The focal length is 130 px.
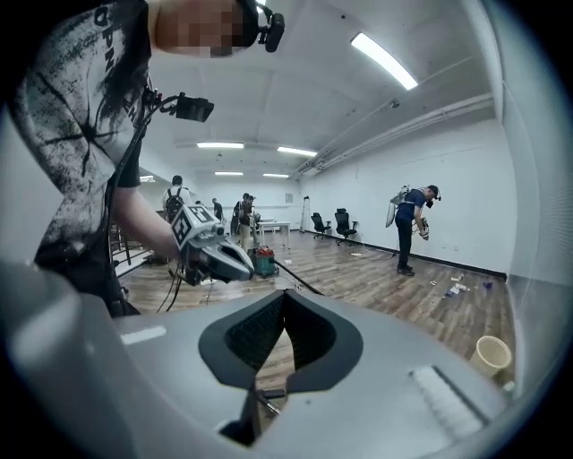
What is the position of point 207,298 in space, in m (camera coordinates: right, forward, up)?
(-1.006, 1.446, -0.929)

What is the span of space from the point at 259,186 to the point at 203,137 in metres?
2.89

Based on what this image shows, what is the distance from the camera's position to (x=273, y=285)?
197.3 centimetres

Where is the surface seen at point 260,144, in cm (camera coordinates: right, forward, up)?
(-81.4, 385.2, 252.9)

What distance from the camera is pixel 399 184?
271.2cm

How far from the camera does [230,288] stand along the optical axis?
1769mm

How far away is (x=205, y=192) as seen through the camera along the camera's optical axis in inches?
206.19

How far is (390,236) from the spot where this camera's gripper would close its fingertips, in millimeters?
3989

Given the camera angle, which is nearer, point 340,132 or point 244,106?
point 244,106

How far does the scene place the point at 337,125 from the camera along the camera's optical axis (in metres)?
2.87

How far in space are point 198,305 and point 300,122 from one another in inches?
161.86

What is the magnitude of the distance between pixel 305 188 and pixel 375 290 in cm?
514.1

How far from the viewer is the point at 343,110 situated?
7.718ft

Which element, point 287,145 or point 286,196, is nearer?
point 287,145

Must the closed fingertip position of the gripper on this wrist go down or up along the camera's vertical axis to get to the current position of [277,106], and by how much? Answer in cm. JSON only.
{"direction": "up", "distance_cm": 270.5}

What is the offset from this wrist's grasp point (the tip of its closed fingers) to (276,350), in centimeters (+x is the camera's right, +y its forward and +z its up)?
(-7.8, 73.5, -93.6)

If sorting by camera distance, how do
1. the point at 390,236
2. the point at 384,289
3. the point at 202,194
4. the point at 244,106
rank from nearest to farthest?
the point at 384,289
the point at 244,106
the point at 390,236
the point at 202,194

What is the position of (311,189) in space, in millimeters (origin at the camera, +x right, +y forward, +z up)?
(1113, 6079, 1652)

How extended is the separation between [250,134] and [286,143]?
1.12m

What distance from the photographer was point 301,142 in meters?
3.76

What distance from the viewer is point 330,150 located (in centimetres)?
391.4

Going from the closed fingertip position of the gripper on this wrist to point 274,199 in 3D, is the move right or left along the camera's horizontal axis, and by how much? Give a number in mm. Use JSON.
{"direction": "left", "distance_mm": 540}

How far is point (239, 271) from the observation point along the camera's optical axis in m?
0.25

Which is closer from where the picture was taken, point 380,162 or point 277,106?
point 277,106

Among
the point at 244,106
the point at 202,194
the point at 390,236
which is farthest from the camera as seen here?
the point at 202,194

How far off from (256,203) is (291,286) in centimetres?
438.3

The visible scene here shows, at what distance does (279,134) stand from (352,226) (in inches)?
145.14
